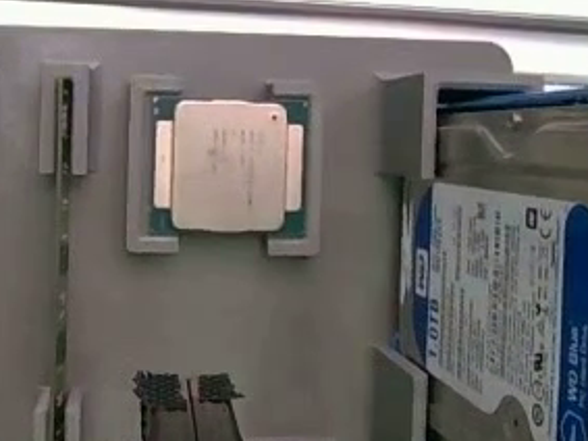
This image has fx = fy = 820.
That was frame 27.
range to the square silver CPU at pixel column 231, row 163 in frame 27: 26.8 cm
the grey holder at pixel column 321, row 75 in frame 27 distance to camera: 28.7 cm
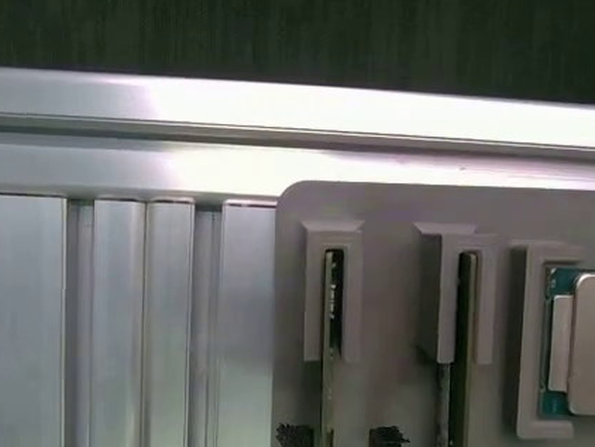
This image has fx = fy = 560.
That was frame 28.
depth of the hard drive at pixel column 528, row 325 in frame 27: 20.9 cm
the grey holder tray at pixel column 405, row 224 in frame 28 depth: 16.9 cm
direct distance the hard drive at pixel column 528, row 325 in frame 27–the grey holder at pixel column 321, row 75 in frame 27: 11.7 cm
